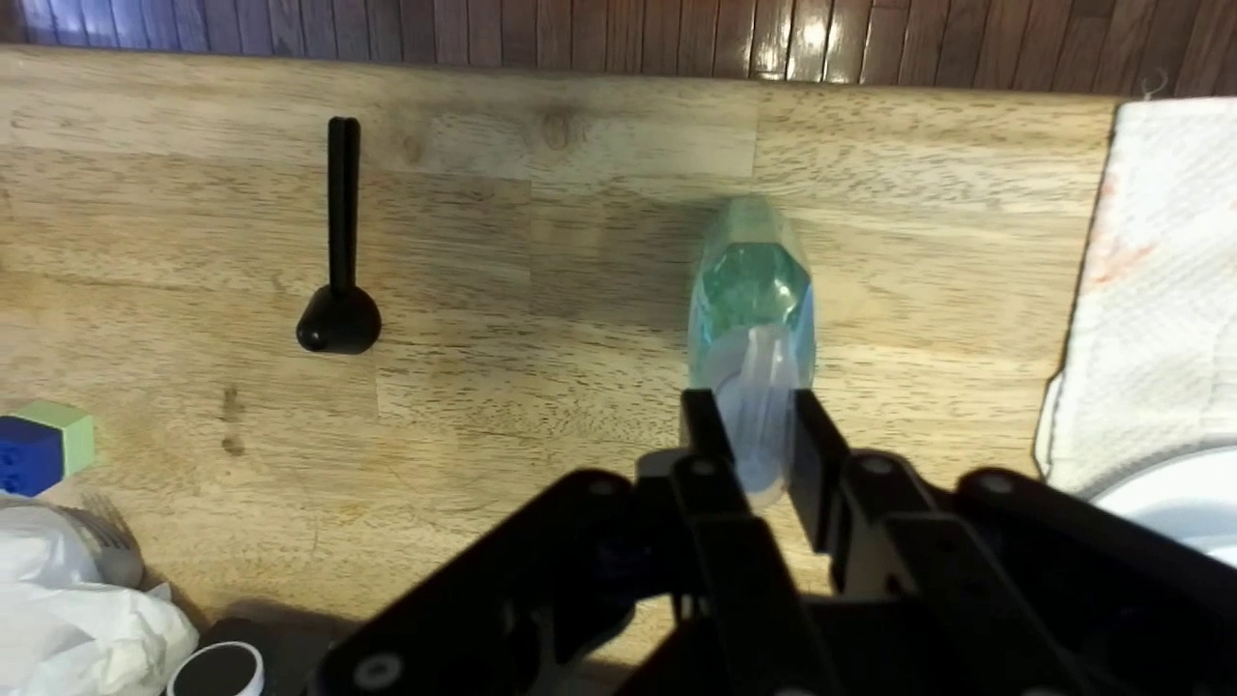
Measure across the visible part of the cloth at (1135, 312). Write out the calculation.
Physical span: about 15.9 cm
Edge pixels: (1135, 102), (1135, 463)
Span in pixels = 463 - 102 = 361 px
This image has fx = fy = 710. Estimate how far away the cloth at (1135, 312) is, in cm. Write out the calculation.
Depth = focal length * physical span / span in pixels = 710 * 15.9 / 361 = 31.3 cm
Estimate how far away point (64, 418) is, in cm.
38.9
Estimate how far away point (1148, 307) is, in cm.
30.2
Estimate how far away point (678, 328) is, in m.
0.33
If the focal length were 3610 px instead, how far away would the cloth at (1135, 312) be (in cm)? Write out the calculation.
Depth = focal length * physical span / span in pixels = 3610 * 15.9 / 361 = 159.0 cm
